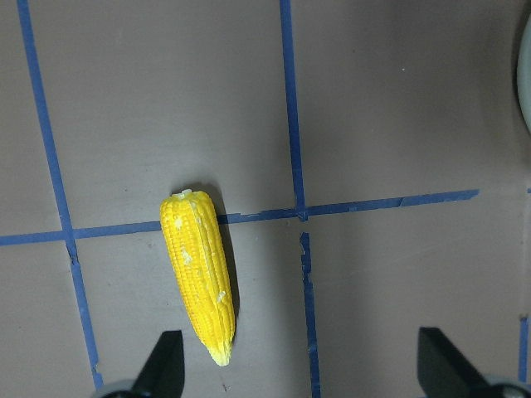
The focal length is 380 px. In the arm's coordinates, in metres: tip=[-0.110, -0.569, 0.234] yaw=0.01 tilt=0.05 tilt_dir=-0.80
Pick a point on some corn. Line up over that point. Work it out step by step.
Corn: pixel (188, 223)
Going straight down, the gripper lands at: (272, 221)
Gap right in the picture ≈ -0.076 m
Gap up in the picture ≈ 0.011 m
Picture right, in the arm's axes = (cos(yaw), sin(yaw)) = (cos(0.01), sin(0.01)) = (1.000, 0.010)
Picture up, in the arm's axes = (-sin(yaw), cos(yaw)) = (-0.010, 1.000)
Move = gap right × picture right + gap up × picture up = -0.076 × (1.000, 0.010) + 0.011 × (-0.010, 1.000) = (-0.076, 0.010) m
Target = tip + move = (-0.110, -0.569) + (-0.076, 0.010) = (-0.186, -0.559) m
Length of the move = √((-0.076)² + 0.010²) = 0.077 m
Lined up before moving (within 0.02 m)? 0.077 ≥ 0.02, so no
